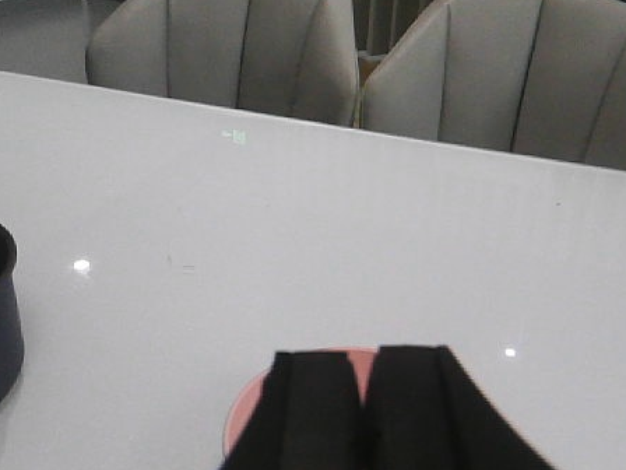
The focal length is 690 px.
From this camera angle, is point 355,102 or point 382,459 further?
point 355,102

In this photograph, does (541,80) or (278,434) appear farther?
(541,80)

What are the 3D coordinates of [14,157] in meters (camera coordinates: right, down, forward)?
(-0.330, -0.087, 0.784)

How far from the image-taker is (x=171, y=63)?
4.094ft

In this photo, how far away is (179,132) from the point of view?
875 millimetres

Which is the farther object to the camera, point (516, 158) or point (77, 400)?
point (516, 158)

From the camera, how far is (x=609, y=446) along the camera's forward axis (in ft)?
1.415

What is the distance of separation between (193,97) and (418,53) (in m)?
0.425

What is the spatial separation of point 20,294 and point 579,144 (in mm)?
851

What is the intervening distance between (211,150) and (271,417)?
0.758 m

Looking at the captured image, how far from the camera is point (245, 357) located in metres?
0.495

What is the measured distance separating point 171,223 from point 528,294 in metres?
0.337

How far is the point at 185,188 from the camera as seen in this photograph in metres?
0.734

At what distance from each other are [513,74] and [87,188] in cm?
71.9

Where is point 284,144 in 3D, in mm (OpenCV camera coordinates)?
(-36, -113, 858)

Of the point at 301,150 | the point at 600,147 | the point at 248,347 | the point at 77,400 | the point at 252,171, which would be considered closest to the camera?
the point at 77,400

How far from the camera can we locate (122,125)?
891mm

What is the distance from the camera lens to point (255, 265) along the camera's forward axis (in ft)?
1.981

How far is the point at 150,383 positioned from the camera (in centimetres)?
46.6

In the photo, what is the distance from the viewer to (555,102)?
3.560ft

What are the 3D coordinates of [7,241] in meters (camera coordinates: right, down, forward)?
(-0.193, 0.004, 0.450)

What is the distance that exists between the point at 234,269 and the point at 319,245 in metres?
0.086

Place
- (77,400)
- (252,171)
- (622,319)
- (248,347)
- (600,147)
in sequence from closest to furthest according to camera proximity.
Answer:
(77,400) < (248,347) < (622,319) < (252,171) < (600,147)
